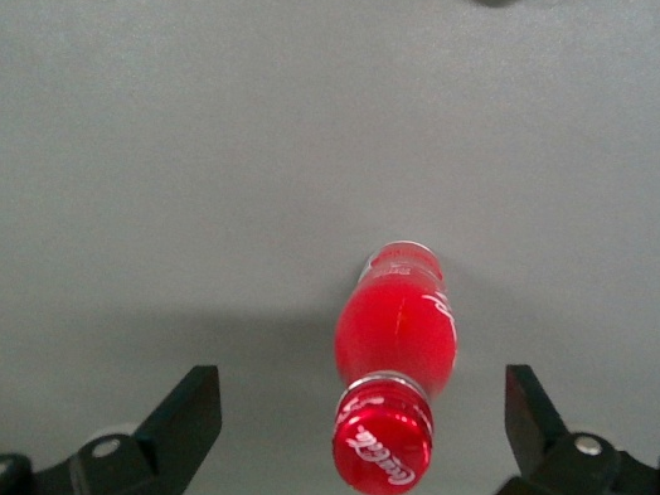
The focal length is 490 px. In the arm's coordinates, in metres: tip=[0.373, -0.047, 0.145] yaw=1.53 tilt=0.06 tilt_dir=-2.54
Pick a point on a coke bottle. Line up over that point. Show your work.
Coke bottle: pixel (394, 377)
Going straight down, the gripper lands at: (357, 375)
Error right in the picture ≈ 0.013 m
Error up in the picture ≈ 0.005 m
Picture right, in the arm's axes = (cos(yaw), sin(yaw)) = (cos(1.53), sin(1.53)) = (0.041, 0.999)
Picture up, in the arm's axes = (-sin(yaw), cos(yaw)) = (-0.999, 0.041)
Move = error right × picture right + error up × picture up = 0.013 × (0.041, 0.999) + 0.005 × (-0.999, 0.041) = (-0.004, 0.013) m
Target = tip + move = (0.373, -0.047) + (-0.004, 0.013) = (0.369, -0.034) m
Length of the move = √((-0.004)² + 0.013²) = 0.014 m
Lined up before moving (within 0.02 m)? 0.014 < 0.02, so yes
